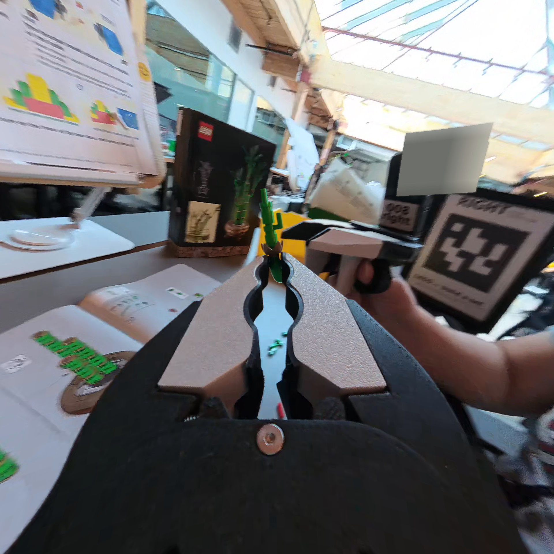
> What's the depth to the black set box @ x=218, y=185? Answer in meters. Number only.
0.456
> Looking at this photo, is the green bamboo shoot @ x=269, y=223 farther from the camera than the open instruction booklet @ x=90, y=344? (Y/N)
N.
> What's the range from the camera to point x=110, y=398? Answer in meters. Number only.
0.062
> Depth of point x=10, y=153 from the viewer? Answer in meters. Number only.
0.255
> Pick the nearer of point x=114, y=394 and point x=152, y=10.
point x=114, y=394
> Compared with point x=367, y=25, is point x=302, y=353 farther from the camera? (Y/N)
N.
